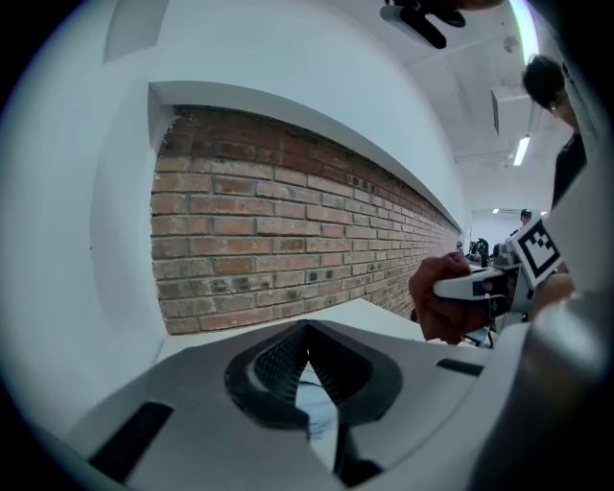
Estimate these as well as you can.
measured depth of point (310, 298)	22 inches
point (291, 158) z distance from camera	18 inches
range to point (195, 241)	14 inches
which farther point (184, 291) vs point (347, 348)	point (184, 291)
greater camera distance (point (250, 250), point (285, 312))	point (285, 312)
